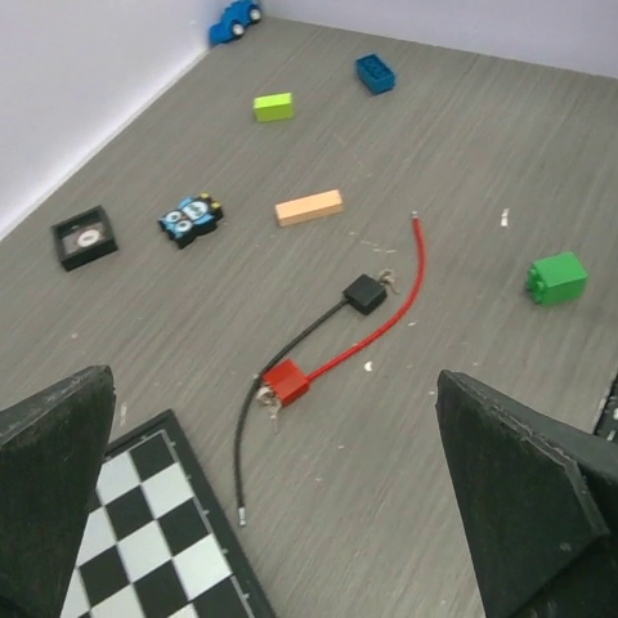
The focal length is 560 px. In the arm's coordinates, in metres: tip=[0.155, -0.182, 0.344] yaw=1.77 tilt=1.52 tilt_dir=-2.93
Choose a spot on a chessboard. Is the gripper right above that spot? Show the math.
Chessboard: at (164, 567)
Where the gripper would land: (360, 601)
Offset right in the picture ≈ -0.150 m
Offset up in the picture ≈ 0.026 m
Picture right, in the arm's axes = (cos(yaw), sin(yaw)) = (cos(1.77), sin(1.77)) = (-0.198, 0.980)
Picture up, in the arm's axes = (-sin(yaw), cos(yaw)) = (-0.980, -0.198)
Move = offset right × picture right + offset up × picture up = -0.150 × (-0.198, 0.980) + 0.026 × (-0.980, -0.198) = (0.004, -0.152) m
Goal = tip + move = (0.155, -0.182) + (0.004, -0.152) = (0.159, -0.334) m
Distance to move = √(0.004² + (-0.152)²) = 0.152 m
Lined up (within 0.02 m)? 0.152 ≥ 0.02, so no
